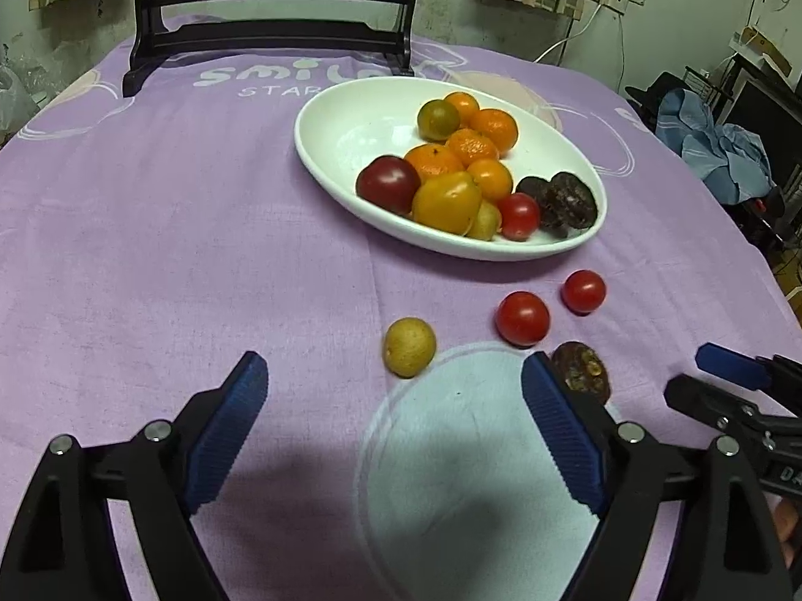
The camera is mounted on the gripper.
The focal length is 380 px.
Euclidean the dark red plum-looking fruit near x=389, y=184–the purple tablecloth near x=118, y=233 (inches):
7
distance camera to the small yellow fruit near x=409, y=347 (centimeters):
17
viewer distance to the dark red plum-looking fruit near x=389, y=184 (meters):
0.21
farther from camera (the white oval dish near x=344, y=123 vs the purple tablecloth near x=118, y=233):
white oval dish
